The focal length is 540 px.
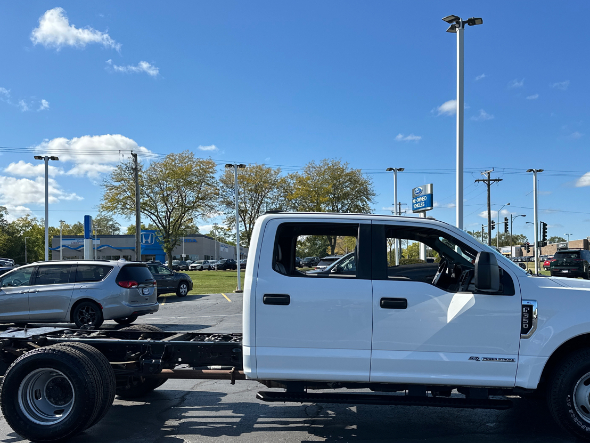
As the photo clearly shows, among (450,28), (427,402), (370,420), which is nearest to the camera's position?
(427,402)

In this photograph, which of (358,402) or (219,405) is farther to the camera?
(219,405)

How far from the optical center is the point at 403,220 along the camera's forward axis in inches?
190

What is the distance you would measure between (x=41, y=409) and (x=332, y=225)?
10.6 ft

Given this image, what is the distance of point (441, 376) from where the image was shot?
4.50 metres

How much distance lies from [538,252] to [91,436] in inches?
1814

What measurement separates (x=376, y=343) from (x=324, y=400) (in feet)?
2.41

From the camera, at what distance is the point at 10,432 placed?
18.0 feet

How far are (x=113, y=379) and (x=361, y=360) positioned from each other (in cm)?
241

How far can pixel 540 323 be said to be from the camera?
4.48 meters

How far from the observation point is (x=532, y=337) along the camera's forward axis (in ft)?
14.7

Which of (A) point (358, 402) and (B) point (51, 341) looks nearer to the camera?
(A) point (358, 402)

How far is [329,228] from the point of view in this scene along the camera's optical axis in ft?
17.2

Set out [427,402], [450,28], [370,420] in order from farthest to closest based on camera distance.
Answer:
[450,28], [370,420], [427,402]

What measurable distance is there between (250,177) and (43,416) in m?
52.8

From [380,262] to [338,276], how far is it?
15.4 inches

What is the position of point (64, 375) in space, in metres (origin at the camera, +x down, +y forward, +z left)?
(1.42, 5.09, 2.10)

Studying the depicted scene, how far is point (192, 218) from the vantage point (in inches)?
2179

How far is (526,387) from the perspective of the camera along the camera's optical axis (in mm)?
4454

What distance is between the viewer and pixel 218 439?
5048mm

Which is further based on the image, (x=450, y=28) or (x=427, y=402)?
(x=450, y=28)

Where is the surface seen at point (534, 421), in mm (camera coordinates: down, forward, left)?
(2067, 5286, -2478)

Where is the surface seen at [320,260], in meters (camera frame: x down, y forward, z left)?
(2.49, 33.74, -1.61)
